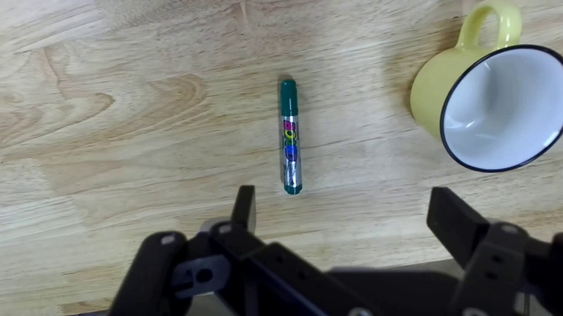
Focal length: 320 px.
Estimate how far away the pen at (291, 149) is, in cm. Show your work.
True size ~ 11.9 cm
Edges: (288, 79), (293, 194)
Apparent size = sqrt((293 - 288)**2 + (194 - 79)**2) = 115 px
Depth = focal length * true size / apparent size = 320 * 11.9 / 115 = 33.1 cm
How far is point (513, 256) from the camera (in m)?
0.093
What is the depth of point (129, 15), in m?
0.295
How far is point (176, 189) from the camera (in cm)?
36.2
